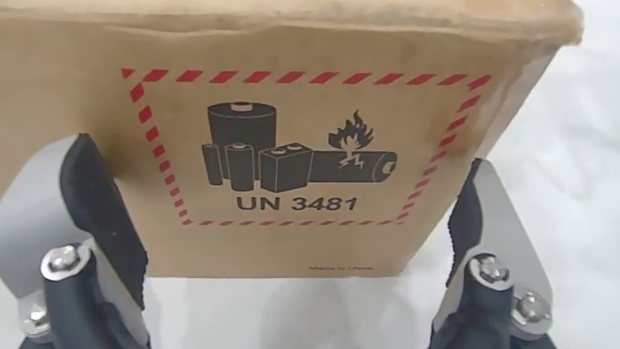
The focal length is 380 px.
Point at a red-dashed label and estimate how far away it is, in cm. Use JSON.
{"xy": [240, 159], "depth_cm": 12.4}
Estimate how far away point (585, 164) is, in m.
0.27
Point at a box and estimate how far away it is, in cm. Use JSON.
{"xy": [289, 39], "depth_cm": 8.9}
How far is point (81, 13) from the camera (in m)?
0.08
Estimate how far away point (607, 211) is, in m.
0.25
